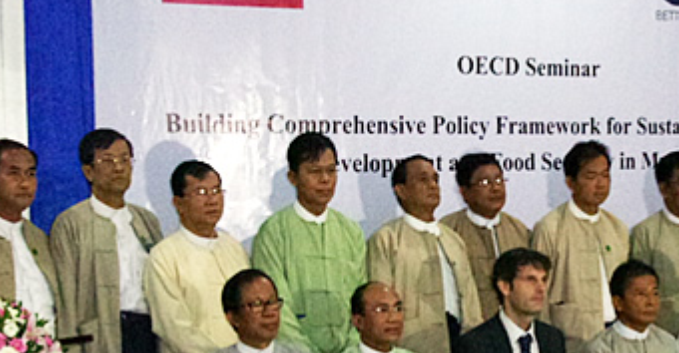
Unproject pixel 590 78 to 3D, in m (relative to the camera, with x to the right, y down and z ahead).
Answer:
(1.27, -0.50, 6.31)

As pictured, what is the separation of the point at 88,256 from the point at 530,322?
5.80 feet

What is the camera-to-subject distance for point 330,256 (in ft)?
17.1

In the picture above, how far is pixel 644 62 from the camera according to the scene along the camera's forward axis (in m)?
6.43

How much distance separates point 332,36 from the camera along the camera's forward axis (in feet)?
19.2

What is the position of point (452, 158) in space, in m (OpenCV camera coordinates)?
(0.54, -0.09, 6.01)

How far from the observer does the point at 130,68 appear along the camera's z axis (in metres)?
5.50

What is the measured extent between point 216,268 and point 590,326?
1.70 m

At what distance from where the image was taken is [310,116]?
5.79 meters

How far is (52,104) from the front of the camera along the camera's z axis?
212 inches

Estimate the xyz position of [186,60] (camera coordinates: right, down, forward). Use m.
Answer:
(-0.67, -0.51, 5.60)

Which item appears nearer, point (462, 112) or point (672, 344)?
point (672, 344)

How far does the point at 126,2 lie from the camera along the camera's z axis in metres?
5.51

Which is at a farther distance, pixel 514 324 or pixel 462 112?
pixel 462 112

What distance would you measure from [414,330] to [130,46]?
1.73 meters

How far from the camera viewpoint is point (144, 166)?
5.52 metres

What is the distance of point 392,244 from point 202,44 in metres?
1.24

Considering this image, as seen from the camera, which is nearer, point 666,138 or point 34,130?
point 34,130

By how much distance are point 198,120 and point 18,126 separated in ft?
2.52

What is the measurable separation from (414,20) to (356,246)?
1279 millimetres

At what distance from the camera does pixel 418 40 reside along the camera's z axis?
19.7 ft
